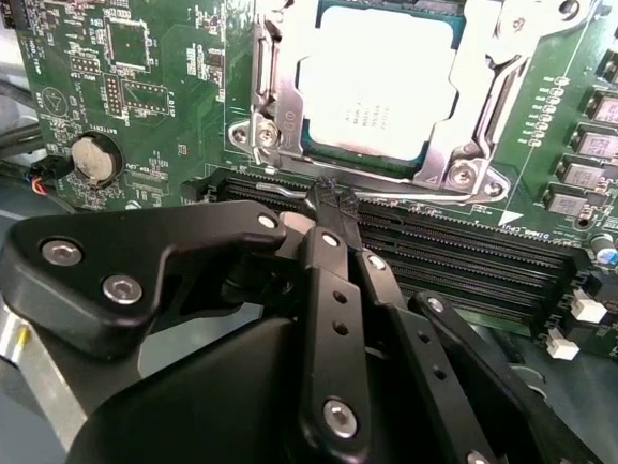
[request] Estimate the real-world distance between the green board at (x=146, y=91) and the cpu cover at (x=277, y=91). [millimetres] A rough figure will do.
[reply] 57 mm
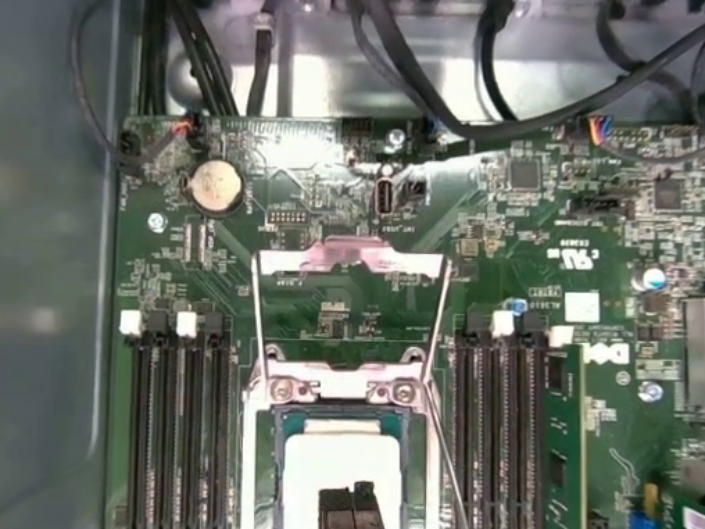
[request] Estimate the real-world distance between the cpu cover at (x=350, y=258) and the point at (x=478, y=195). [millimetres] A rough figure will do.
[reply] 59 mm
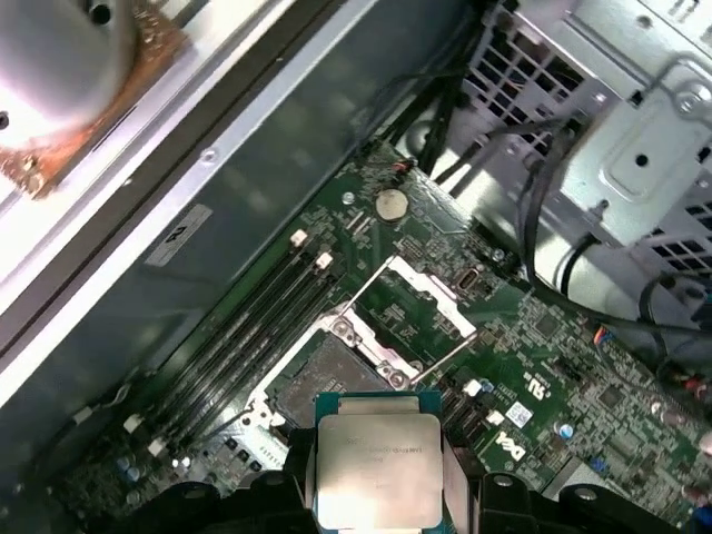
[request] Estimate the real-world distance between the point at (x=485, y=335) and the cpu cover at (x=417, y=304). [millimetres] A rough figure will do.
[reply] 46 mm
